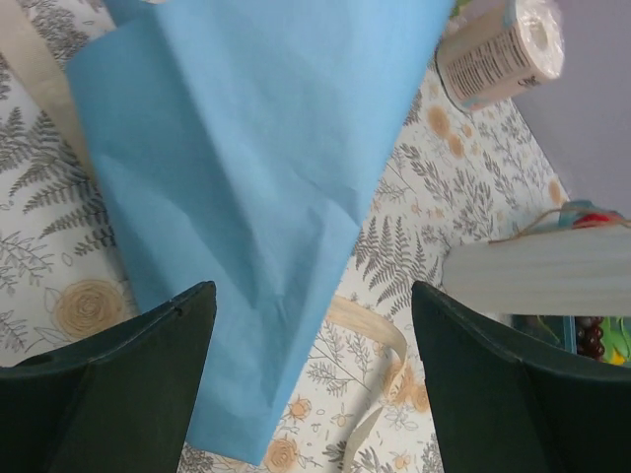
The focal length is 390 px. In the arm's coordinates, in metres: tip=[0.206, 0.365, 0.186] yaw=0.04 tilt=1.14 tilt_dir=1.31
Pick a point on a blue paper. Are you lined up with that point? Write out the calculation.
Blue paper: at (242, 120)
Going straight down, the gripper lands at: (224, 297)
Error right in the picture ≈ -0.010 m (measured in the arm's xy plane; from this camera angle, the point appears right of the landing spot)
Error up in the picture ≈ 0.090 m
Picture right, in the arm's axes = (cos(yaw), sin(yaw)) = (cos(0.04), sin(0.04)) = (0.999, 0.040)
Picture up, in the arm's axes = (-sin(yaw), cos(yaw)) = (-0.040, 0.999)
Move = error right * picture right + error up * picture up = -0.010 * (0.999, 0.040) + 0.090 * (-0.040, 0.999) = (-0.014, 0.090) m
Goal = tip + move = (0.206, 0.365) + (-0.014, 0.090) = (0.192, 0.455) m
Distance to move = sqrt((-0.014)^2 + 0.090^2) = 0.091 m
Lined up (within 0.02 m)? 0.091 >= 0.02, so no
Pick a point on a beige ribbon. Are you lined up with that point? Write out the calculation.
Beige ribbon: at (25, 51)
Going straight down, the gripper lands at: (224, 297)
Error right in the picture ≈ -0.118 m
Error up in the picture ≈ 0.158 m
Picture right, in the arm's axes = (cos(yaw), sin(yaw)) = (cos(0.04), sin(0.04)) = (0.999, 0.040)
Picture up, in the arm's axes = (-sin(yaw), cos(yaw)) = (-0.040, 0.999)
Move = error right * picture right + error up * picture up = -0.118 * (0.999, 0.040) + 0.158 * (-0.040, 0.999) = (-0.124, 0.153) m
Goal = tip + move = (0.206, 0.365) + (-0.124, 0.153) = (0.082, 0.518) m
Distance to move = sqrt((-0.124)^2 + 0.153^2) = 0.197 m
Lined up (within 0.02 m)? 0.197 >= 0.02, so no
